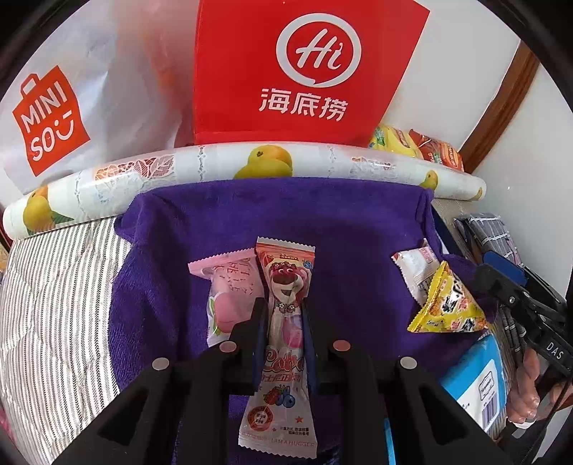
how far away is the point at (117,180) from the camera in this shot Answer: 0.140 m
Which is closer to where the photo was taken from, the point at (108,287) or the point at (449,145)? Answer: the point at (108,287)
I'd like the distance from the camera to the point at (135,314). Answer: 0.103 m
The point at (314,338) — depth? Answer: 0.086 m
Find which of the point at (118,359) and the point at (396,319) lies farther from the camera. Answer: the point at (396,319)
Let me check the distance from the point at (117,180) to the point at (135,314). Answer: 0.116 m
